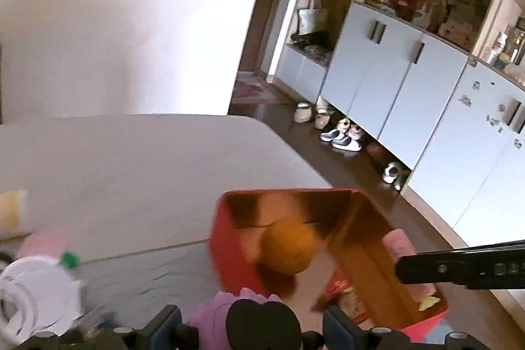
From the camera's viewpoint, would 'go left of the pink bar' be a good hint for finding the orange @ (288, 253)?
[A] yes [B] no
[A] yes
For the quickest grab of the white round lid, should the gripper parked at the left or right edge of the picture be used?
[A] right [B] left
[B] left
If the pink bar were nudged slightly to the right in the image, would the gap between it and the white round lid in the photo shrink?
[A] yes [B] no
[B] no
